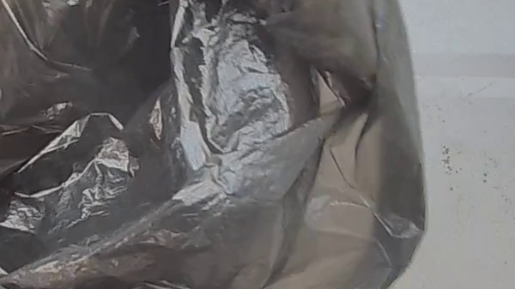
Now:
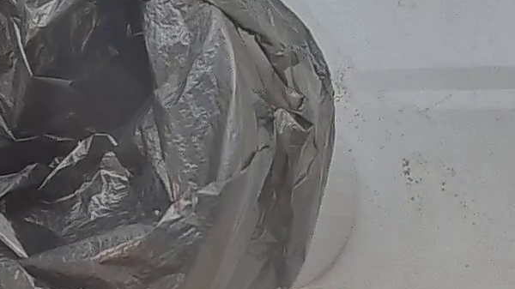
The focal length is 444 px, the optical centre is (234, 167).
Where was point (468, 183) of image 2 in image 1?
[510, 176]
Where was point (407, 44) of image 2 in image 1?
[450, 24]
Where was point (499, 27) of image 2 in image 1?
out of view
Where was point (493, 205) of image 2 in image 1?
out of view
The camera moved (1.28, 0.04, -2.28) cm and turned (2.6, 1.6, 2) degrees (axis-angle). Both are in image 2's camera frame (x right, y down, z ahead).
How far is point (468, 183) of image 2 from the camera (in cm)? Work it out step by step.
Same point in image 1: (510, 176)
Lens distortion: too large to triangulate
Depth ≈ 32.5 cm
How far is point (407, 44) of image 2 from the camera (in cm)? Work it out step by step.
Same point in image 1: (450, 24)
Lens distortion: too large to triangulate
Depth ≈ 36.5 cm
